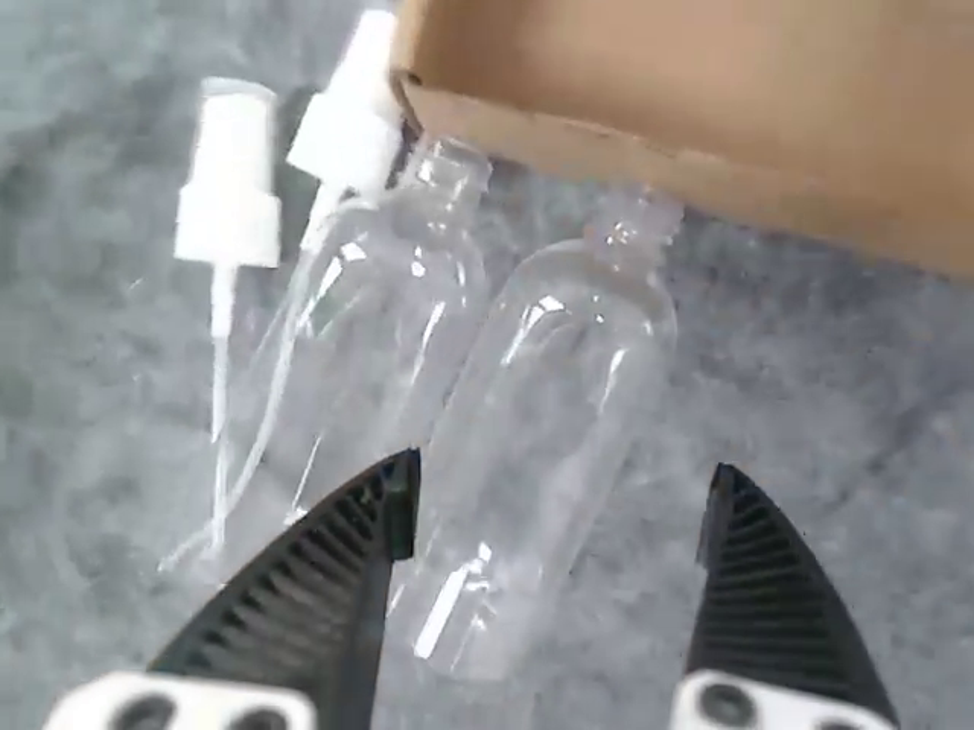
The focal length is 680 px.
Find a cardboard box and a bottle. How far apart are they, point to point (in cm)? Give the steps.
Cardboard box: at (816, 117), depth ≈ 17.4 cm
Bottle: at (559, 380), depth ≈ 17.9 cm
Difference across the image ≈ 9.3 cm
Depth difference = 17.9 - 17.4 = 0.5 cm
Distance = √(difference across the image² + depth difference²) = √(9.3² + 0.5²) = 9.3 cm
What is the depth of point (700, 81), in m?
0.17
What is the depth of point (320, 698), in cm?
7.3
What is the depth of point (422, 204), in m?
0.17
